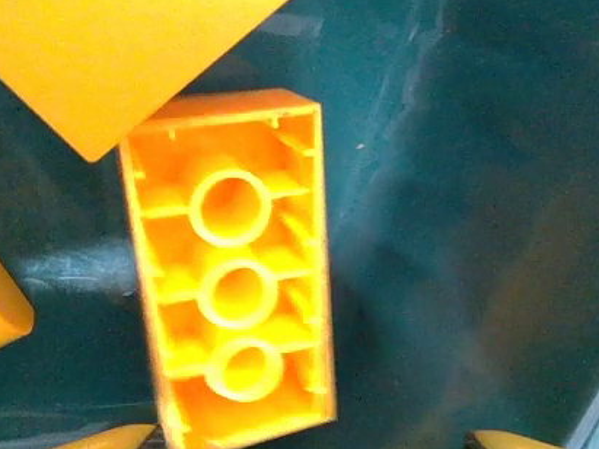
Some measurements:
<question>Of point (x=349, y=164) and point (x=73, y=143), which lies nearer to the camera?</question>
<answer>point (x=73, y=143)</answer>
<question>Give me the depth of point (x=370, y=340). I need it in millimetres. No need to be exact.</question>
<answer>130 mm</answer>
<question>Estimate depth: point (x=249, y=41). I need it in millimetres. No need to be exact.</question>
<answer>108 mm</answer>
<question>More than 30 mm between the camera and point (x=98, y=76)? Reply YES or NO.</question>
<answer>YES</answer>
